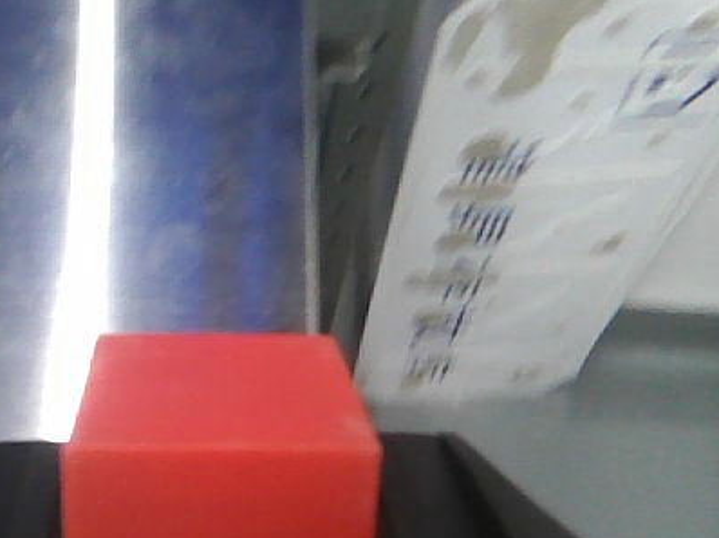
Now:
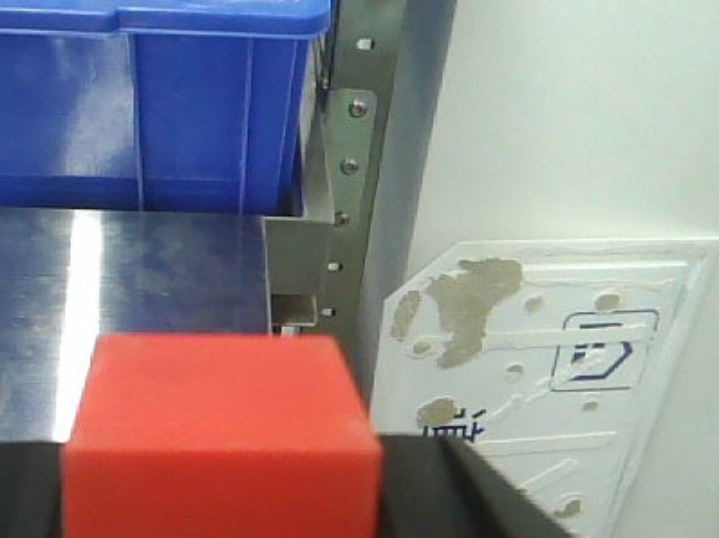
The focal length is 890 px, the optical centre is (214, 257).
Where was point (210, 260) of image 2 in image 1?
[237, 17]
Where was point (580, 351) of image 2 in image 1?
[659, 80]
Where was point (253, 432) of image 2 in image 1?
moved
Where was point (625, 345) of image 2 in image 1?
[712, 74]
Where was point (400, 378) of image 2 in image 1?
[448, 109]
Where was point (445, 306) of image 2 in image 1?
[513, 27]
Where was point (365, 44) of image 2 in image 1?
out of view
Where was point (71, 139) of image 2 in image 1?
out of view
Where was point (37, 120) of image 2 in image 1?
out of view
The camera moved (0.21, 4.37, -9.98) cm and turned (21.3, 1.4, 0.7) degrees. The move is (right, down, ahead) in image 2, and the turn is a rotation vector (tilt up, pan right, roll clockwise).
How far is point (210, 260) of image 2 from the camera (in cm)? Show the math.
Match in image 1: (237, 17)
Lens distortion: small
Corrected for the turn = (237, 17) rotated by (-21.3, -1.4, -0.7) degrees = (214, 354)
Parallax in y = 354 - 260 = 94 px
Pixels from centre = 354 - 257 = 97 px
Depth = (focal length * move down - pixels from centre * move ahead) / parallax = (890 * 4.37 - 97 * (-9.98)) / 94 = (3889.3 - (-968.06)) / 94 = 4857.36 / 94 = 51.7 cm
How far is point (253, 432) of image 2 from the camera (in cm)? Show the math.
Match in image 1: it moved, so can't triangulate
Depth by eye ≈ 8.8 cm
